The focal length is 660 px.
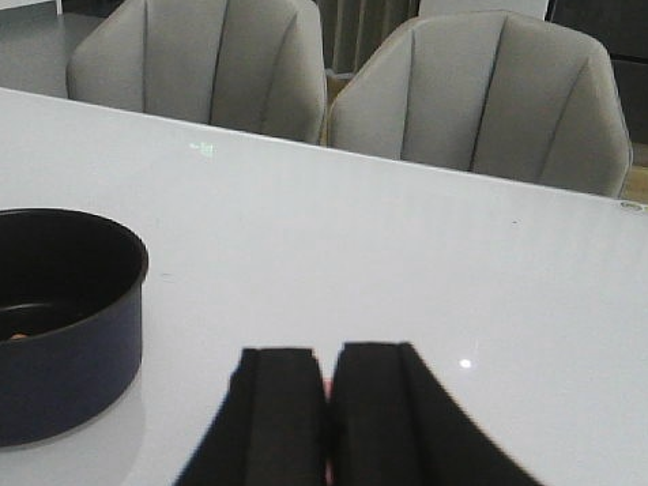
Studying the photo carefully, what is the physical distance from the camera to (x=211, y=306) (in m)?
0.573

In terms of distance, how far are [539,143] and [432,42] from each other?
0.245 m

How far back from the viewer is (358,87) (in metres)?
1.091

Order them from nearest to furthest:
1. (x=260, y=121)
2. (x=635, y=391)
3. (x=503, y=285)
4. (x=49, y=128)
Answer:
(x=635, y=391), (x=503, y=285), (x=49, y=128), (x=260, y=121)

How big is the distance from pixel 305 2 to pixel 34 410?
37.48 inches

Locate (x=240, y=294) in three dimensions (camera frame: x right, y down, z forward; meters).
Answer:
(-0.074, 0.046, 0.593)

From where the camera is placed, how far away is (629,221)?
2.571 ft

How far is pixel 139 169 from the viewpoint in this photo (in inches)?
32.04

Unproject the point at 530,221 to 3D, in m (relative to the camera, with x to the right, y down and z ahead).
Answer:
(0.237, -0.025, 0.767)

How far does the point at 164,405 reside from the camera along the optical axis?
46.8 centimetres

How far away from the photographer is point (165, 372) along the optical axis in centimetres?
49.7

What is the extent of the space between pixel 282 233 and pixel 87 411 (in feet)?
0.998

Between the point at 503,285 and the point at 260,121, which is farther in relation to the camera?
the point at 260,121

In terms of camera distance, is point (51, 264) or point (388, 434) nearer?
point (388, 434)

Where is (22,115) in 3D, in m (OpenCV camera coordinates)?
(-0.426, -0.181, 0.939)

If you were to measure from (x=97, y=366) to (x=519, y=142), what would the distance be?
2.793 feet

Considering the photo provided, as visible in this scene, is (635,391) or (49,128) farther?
(49,128)

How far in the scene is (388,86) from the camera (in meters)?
1.107

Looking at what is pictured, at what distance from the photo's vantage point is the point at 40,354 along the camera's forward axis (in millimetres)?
391

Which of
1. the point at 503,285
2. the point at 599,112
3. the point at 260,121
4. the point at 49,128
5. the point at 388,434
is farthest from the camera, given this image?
the point at 260,121

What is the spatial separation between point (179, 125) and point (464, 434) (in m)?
0.907

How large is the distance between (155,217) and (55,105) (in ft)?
1.293

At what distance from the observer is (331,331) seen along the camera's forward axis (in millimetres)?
559
